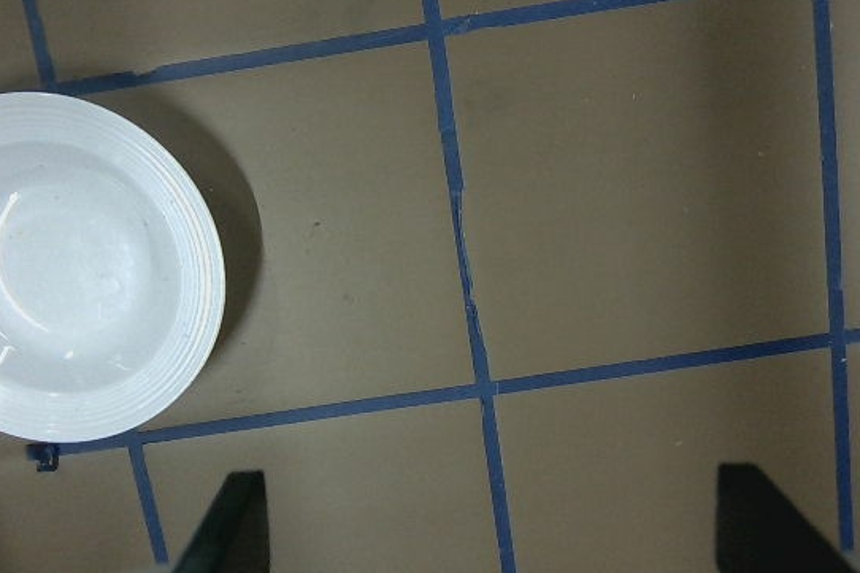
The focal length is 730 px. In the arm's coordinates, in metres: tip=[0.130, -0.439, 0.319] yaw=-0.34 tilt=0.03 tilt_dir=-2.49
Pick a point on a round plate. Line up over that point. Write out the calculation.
Round plate: at (73, 261)
Spot straight below the gripper: (461, 245)
Offset right in the picture ~ -0.251 m
Offset up in the picture ~ -0.004 m
Picture right, in the arm's axes = (cos(yaw), sin(yaw)) = (cos(-0.34), sin(-0.34)) = (0.943, -0.333)
Picture up, in the arm's axes = (-sin(yaw), cos(yaw)) = (0.333, 0.943)
Move = offset right * picture right + offset up * picture up = -0.251 * (0.943, -0.333) + (-0.004) * (0.333, 0.943) = (-0.238, 0.080) m
Target = tip + move = (0.130, -0.439) + (-0.238, 0.080) = (-0.108, -0.359) m
Distance to move = sqrt((-0.238)**2 + 0.080**2) = 0.251 m
Lined up before the move (within 0.02 m)? 0.251 >= 0.02, so no
